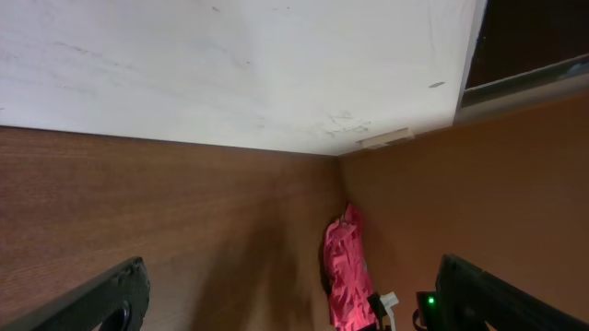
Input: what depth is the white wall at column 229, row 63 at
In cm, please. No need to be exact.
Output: 23 centimeters.
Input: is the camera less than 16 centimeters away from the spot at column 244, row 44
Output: No.
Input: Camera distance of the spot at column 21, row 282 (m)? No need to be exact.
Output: 0.24 meters.
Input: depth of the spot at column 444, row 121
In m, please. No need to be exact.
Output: 0.73 meters.
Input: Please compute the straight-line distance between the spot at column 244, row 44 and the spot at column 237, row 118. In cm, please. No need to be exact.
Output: 16 centimeters.
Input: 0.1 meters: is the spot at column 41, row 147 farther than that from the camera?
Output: Yes.
